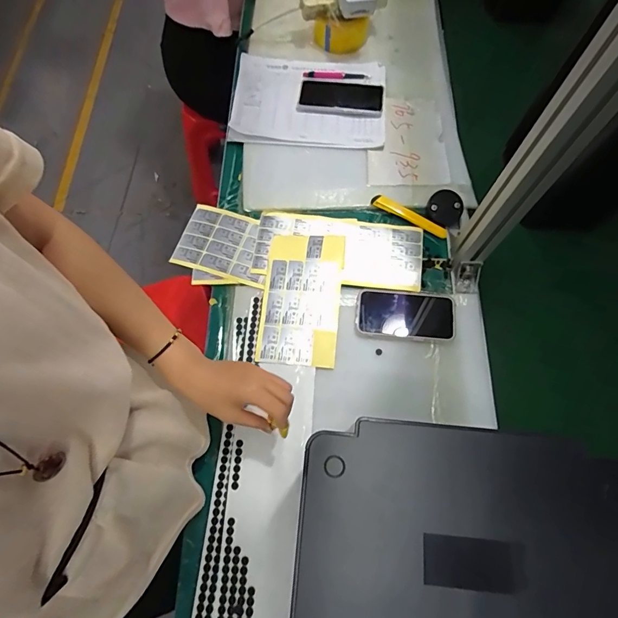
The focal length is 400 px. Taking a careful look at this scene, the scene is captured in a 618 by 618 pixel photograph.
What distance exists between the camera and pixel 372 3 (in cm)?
75.3

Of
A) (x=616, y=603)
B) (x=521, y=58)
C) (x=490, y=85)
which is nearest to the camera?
(x=616, y=603)

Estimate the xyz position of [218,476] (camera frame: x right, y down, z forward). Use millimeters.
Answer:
(-124, 230, 555)

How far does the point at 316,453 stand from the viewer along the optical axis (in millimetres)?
239

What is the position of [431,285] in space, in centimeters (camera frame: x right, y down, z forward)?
(20.2, -3.8, 66.5)

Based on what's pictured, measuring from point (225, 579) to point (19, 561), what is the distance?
326 millimetres

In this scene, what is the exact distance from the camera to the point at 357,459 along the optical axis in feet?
0.78

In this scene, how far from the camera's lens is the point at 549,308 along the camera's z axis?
0.81 metres

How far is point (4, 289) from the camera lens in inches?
9.33

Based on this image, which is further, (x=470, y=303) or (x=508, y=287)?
(x=508, y=287)

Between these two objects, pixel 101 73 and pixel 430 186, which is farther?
pixel 101 73

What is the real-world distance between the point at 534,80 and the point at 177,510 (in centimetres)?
129.8

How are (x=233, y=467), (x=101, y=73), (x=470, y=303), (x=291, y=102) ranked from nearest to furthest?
(x=233, y=467) → (x=470, y=303) → (x=291, y=102) → (x=101, y=73)

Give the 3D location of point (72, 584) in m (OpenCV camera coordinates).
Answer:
(-0.198, 0.231, 0.339)

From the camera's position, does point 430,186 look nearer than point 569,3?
Yes

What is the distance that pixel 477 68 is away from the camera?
1.22 meters

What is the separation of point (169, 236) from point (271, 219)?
1.00 metres

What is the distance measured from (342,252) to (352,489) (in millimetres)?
462

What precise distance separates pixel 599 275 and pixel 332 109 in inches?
22.68

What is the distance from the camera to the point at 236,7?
94.1 cm

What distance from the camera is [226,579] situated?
51.3 centimetres

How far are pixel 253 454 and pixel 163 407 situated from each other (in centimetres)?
16.5

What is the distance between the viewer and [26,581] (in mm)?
263
